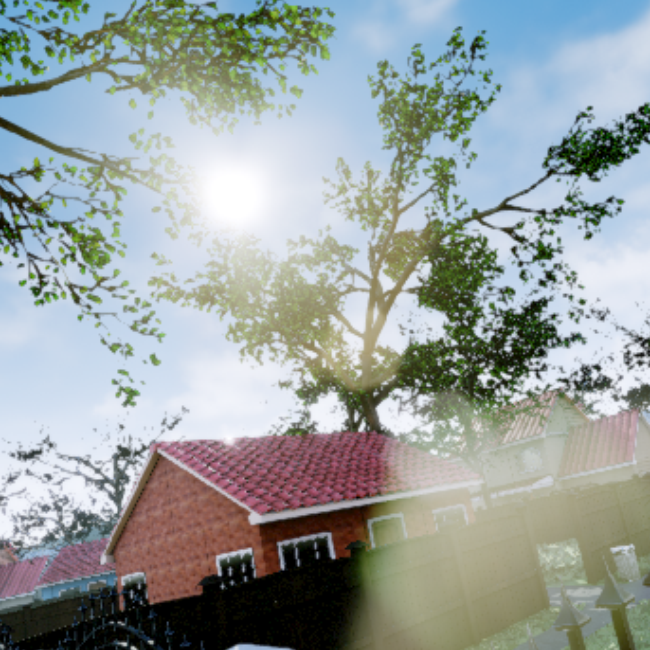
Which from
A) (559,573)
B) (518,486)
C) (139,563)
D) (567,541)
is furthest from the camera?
(518,486)

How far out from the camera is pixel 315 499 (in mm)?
17894

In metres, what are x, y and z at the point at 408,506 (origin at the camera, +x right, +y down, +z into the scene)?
(3.02, 6.58, 20.89)

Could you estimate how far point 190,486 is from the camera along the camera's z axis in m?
20.0

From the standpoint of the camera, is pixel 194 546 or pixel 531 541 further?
pixel 194 546

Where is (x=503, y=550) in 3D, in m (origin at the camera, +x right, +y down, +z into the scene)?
(4.23, 5.38, 13.47)

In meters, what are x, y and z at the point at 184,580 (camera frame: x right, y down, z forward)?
(-4.54, 8.51, 19.81)

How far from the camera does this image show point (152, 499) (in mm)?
21875

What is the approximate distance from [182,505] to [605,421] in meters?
30.8

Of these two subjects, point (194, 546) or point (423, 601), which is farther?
point (194, 546)

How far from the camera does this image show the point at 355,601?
34.0 ft

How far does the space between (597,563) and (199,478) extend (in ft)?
39.9

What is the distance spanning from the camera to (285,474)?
1968 cm

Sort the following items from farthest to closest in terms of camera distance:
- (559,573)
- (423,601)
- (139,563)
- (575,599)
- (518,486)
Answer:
(518,486), (139,563), (559,573), (575,599), (423,601)

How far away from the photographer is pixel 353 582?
10.5 m

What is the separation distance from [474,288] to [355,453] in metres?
14.8

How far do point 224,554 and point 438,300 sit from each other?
21.3 metres

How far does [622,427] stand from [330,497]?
2774 cm

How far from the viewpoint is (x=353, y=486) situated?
19.5 m

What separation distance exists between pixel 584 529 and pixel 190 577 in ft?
41.0

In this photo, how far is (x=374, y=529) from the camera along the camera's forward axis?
19554 mm

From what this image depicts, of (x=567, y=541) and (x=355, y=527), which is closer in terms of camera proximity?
(x=355, y=527)

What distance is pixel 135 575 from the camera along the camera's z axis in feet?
73.6
